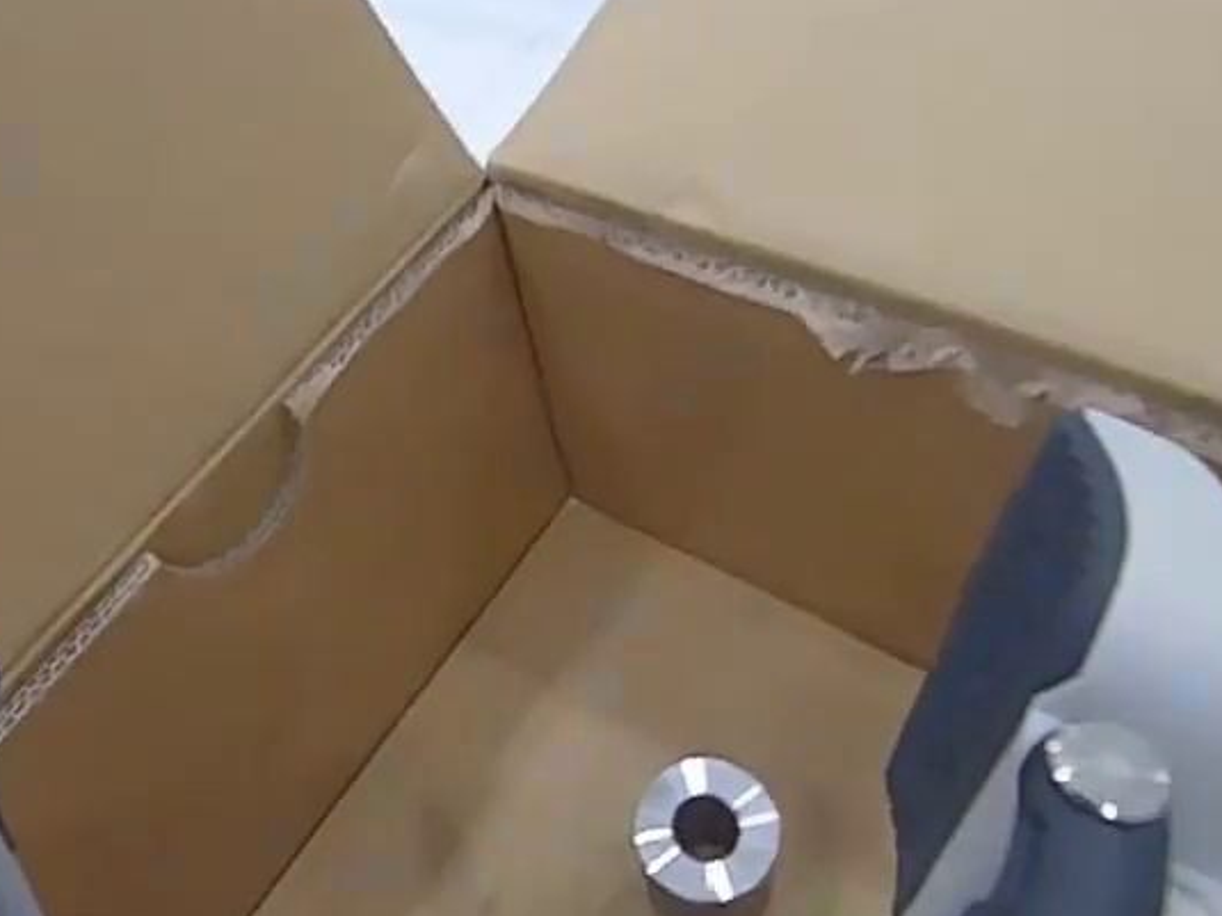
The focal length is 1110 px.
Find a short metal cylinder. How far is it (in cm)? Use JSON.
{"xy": [706, 828], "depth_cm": 31.0}
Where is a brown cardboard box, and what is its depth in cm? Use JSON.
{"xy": [362, 501], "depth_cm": 32.3}
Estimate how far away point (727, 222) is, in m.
0.283
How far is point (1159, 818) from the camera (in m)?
0.073
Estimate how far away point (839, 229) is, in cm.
27.2
